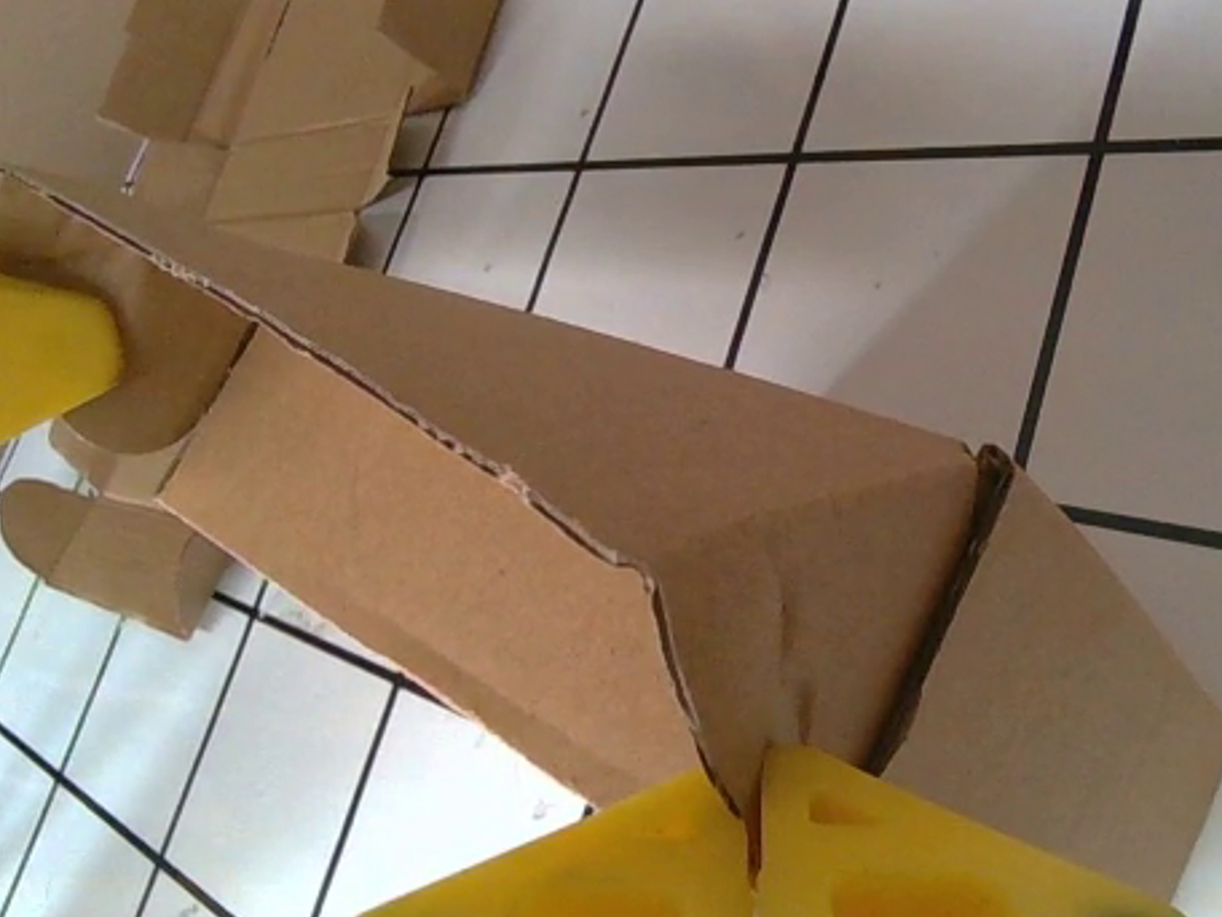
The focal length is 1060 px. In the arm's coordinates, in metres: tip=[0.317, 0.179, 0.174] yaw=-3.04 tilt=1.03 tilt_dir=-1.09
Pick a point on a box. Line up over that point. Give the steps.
Box: pixel (491, 449)
Spot straight below the gripper: (1172, 886)
Gap right in the picture ≈ -0.005 m
Gap up in the picture ≈ 0.026 m
Picture right, in the arm's axes = (cos(yaw), sin(yaw)) = (cos(-3.04), sin(-3.04)) = (-0.995, -0.101)
Picture up, in the arm's axes = (-sin(yaw), cos(yaw)) = (0.101, -0.995)
Move = gap right × picture right + gap up × picture up = -0.005 × (-0.995, -0.101) + 0.026 × (0.101, -0.995) = (0.008, -0.025) m
New position = tip + move = (0.317, 0.179) + (0.008, -0.025) = (0.325, 0.154) m
Distance to move = √(0.008² + (-0.025)²) = 0.026 m
Lined up already (within 0.02 m)? 0.026 ≥ 0.02, so no
